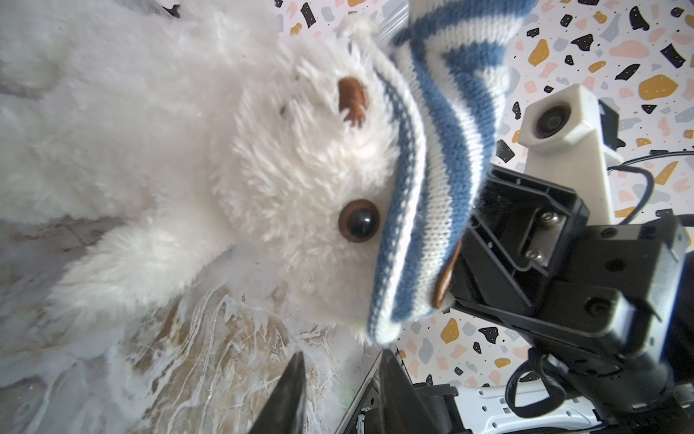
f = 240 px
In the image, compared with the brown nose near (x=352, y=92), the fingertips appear lower.
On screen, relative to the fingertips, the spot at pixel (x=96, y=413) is lower.
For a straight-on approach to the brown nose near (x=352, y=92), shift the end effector 0.004m right and 0.089m up.
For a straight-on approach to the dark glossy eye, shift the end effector 0.007m right and 0.055m up.
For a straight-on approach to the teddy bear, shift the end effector 0.031m left and 0.075m up.
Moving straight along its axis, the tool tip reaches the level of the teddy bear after 0.018m.
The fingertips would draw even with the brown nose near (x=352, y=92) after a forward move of 0.016m.
